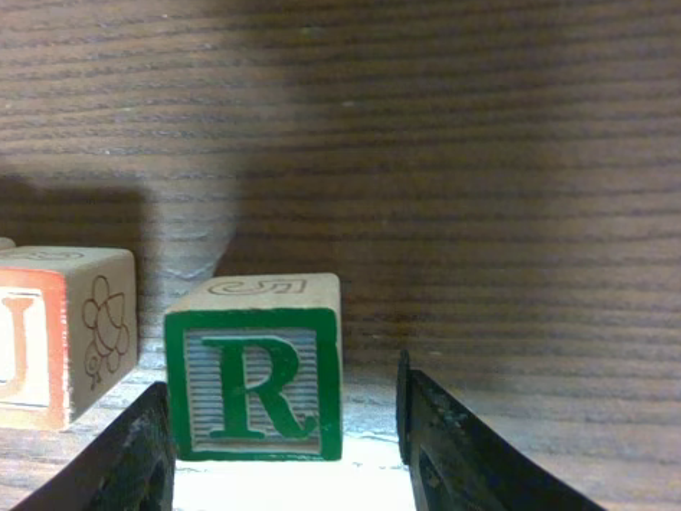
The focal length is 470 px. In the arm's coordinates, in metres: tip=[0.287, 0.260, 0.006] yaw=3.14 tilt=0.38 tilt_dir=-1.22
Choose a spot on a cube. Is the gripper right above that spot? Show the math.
Cube: at (251, 328)
Going straight down, the gripper lands at: (276, 421)
Offset right in the image ≈ -0.002 m
Offset up in the image ≈ 0.023 m
Image right, in the arm's axes = (cos(yaw), sin(yaw)) = (cos(3.14), sin(3.14)) = (-1.000, 0.002)
Image up, in the arm's axes = (-sin(yaw), cos(yaw)) = (-0.002, -1.000)
Move = offset right × image right + offset up × image up = -0.002 × (-1.000, 0.002) + 0.023 × (-0.002, -1.000) = (0.002, -0.023) m
Goal = tip + move = (0.287, 0.260) + (0.002, -0.023) = (0.289, 0.237) m
Length of the move = √(0.002² + (-0.023)²) = 0.023 m
Lined up (within 0.02 m)? 0.023 ≥ 0.02, so no
